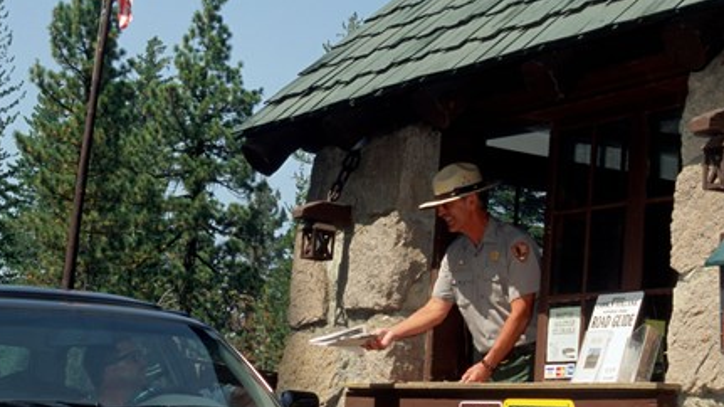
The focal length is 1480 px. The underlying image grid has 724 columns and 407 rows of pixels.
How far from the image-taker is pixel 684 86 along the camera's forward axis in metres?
6.77

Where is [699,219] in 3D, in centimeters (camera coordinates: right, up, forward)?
(139, -7, 605)

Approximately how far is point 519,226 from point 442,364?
2.82 feet

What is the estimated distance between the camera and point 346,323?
332 inches

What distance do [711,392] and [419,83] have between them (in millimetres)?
2387

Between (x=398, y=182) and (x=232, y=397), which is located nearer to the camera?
(x=232, y=397)

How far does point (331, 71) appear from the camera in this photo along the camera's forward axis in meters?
8.85

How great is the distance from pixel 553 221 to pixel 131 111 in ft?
98.8

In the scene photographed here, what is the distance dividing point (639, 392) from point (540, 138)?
10.7 ft

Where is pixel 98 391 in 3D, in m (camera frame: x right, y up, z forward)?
(-0.87, -0.62, 4.88)

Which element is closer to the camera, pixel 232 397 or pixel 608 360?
pixel 232 397

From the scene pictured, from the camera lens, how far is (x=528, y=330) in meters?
7.79

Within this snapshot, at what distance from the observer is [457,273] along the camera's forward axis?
301 inches

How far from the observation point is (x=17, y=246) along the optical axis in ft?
166

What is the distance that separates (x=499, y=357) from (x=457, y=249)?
2.47ft

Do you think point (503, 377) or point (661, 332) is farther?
point (503, 377)

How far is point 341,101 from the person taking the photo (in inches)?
316

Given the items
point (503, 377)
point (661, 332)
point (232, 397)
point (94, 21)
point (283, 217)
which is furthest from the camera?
point (283, 217)

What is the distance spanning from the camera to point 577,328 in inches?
283

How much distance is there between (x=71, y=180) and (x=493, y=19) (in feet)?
92.1

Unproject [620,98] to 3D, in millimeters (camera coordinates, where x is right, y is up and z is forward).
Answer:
(1243, 504, 7087)

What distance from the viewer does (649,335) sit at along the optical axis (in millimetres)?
6484

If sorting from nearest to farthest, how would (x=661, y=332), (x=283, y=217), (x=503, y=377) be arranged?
(x=661, y=332) < (x=503, y=377) < (x=283, y=217)
